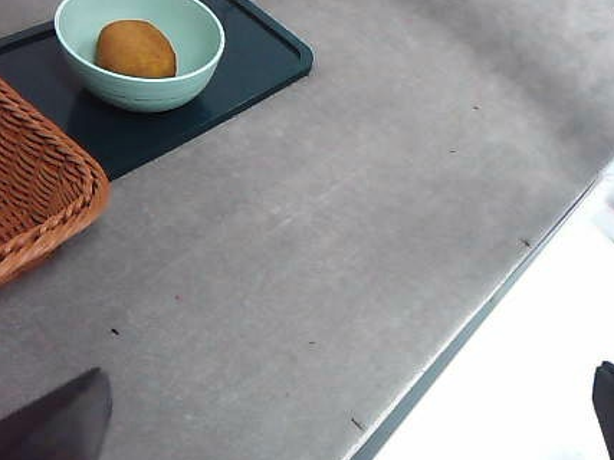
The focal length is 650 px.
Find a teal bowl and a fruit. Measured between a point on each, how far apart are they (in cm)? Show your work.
Teal bowl: at (181, 17), depth: about 53.5 cm
Fruit: at (134, 49), depth: about 48.5 cm
Offset across the image: about 4.5 cm
Depth offset = 53.5 - 48.5 = 5.0 cm
Total distance = sqrt(offset across the image^2 + depth offset^2) = sqrt(4.5^2 + 5.0^2) = 6.7 cm
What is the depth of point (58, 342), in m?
0.384
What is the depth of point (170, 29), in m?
0.539
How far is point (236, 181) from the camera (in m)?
0.495
